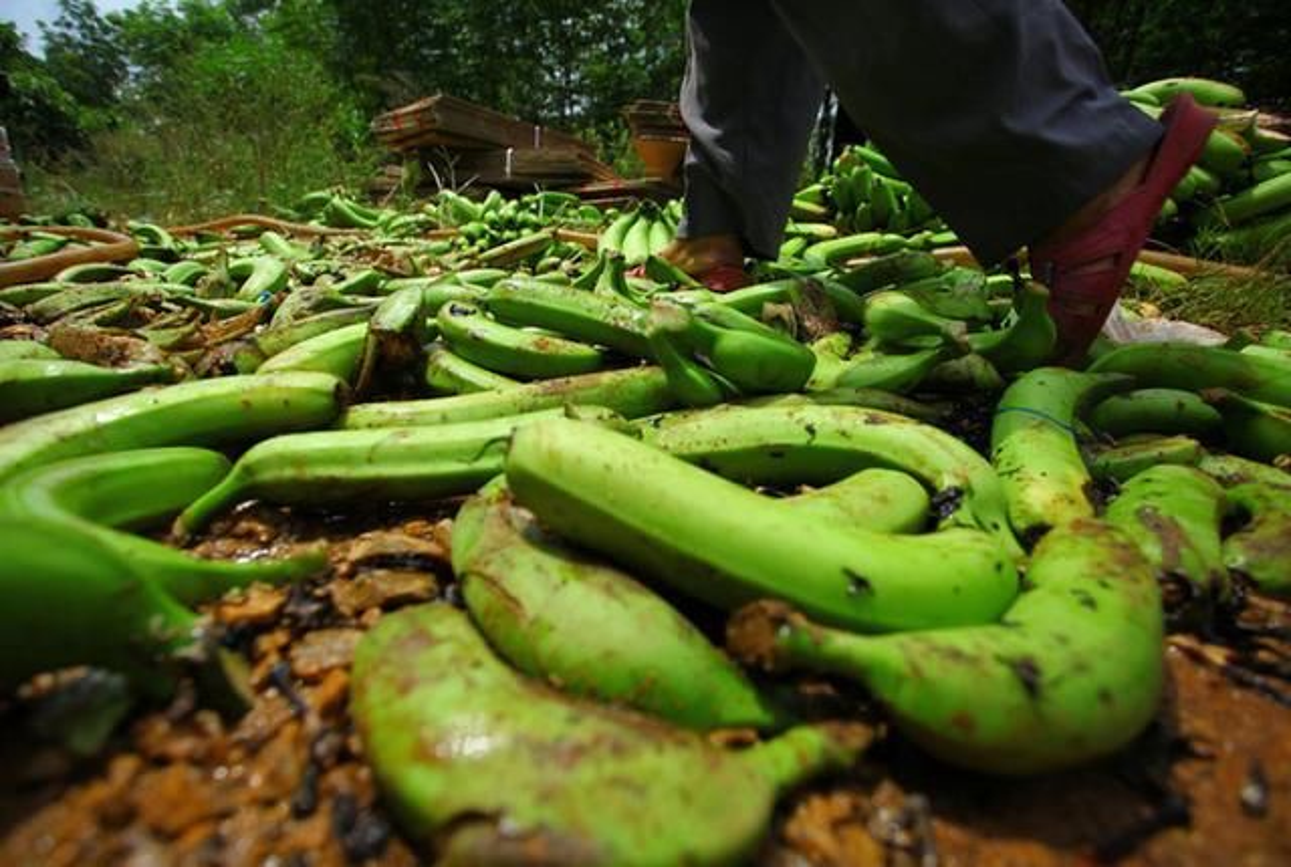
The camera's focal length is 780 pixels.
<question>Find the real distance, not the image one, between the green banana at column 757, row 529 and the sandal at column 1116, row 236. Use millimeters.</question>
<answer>Approximately 435 mm</answer>
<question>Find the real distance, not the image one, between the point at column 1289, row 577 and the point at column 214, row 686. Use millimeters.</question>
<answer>Approximately 473 mm</answer>
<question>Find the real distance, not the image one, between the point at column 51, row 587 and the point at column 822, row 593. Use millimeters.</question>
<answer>Approximately 274 mm</answer>
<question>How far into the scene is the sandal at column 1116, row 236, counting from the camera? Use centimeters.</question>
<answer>Approximately 56.6 cm</answer>
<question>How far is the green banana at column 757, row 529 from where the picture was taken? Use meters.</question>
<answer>Approximately 0.303 m</answer>
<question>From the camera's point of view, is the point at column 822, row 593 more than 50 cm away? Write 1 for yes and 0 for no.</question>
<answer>0</answer>
